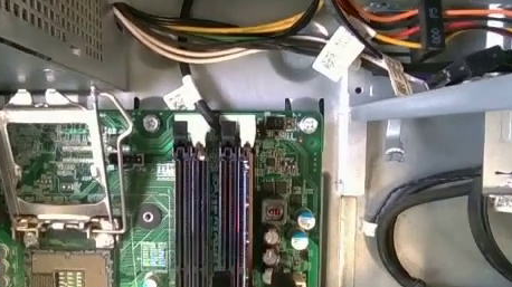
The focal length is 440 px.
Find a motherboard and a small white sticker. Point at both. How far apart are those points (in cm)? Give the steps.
Motherboard: at (115, 211), depth ≈ 20.4 cm
Small white sticker: at (339, 54), depth ≈ 17.5 cm
Gap in the image plane ≈ 11.6 cm
Depth gap = 20.4 − 17.5 = 2.9 cm
Total distance = √(gap in the image plane² + depth gap²) = √(11.6² + 2.9²) = 12.0 cm
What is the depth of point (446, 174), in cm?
20.8
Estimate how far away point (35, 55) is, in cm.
11.2
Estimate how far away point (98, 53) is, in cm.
16.7
